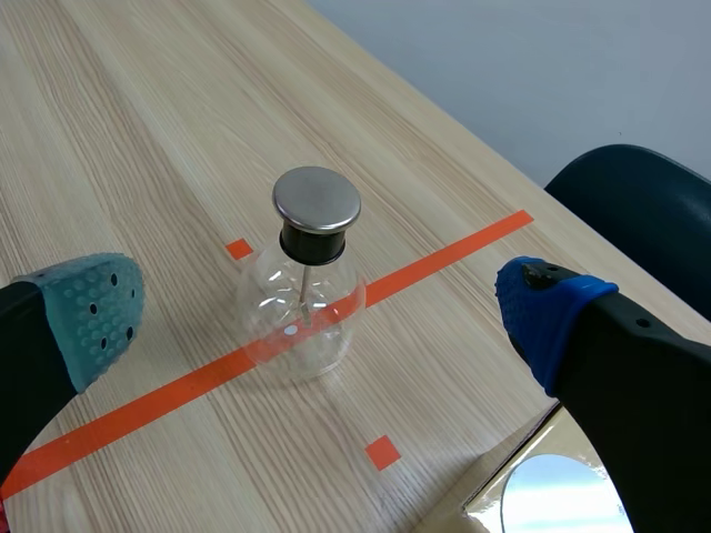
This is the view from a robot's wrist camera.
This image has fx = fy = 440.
What's the spatial distance between the surface at (x=66, y=340) and the surface at (x=56, y=488)?
Answer:
Around 24.2 cm.
What's the spatial distance between the surface at (x=451, y=312) and the surface at (x=611, y=159)?
Answer:
Around 32.3 cm.
What's the spatial distance between the surface at (x=274, y=378) and the surface at (x=137, y=291)?
Answer:
Around 23.4 cm.
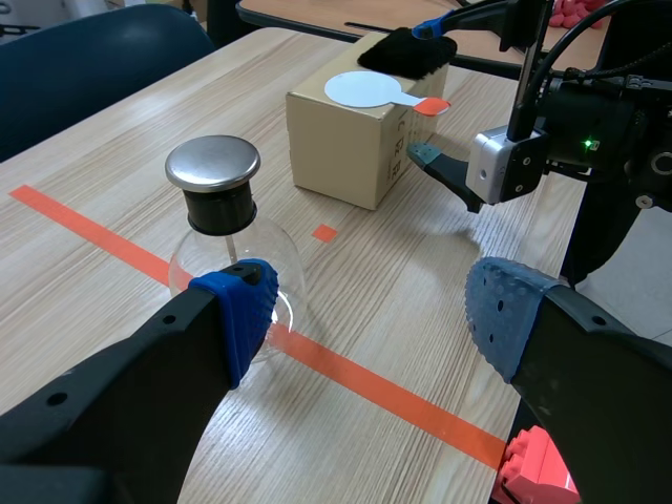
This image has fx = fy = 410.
What's the spatial distance between the surface at (x=382, y=151) and the surface at (x=509, y=133)?
Answer:
Around 12.2 cm.
What's the spatial distance between the surface at (x=8, y=118) and the surface at (x=578, y=477)?
Answer:
Around 64.7 cm.
What's the spatial distance between the surface at (x=431, y=258) and the surface at (x=214, y=131)?
Answer:
Around 31.5 cm.
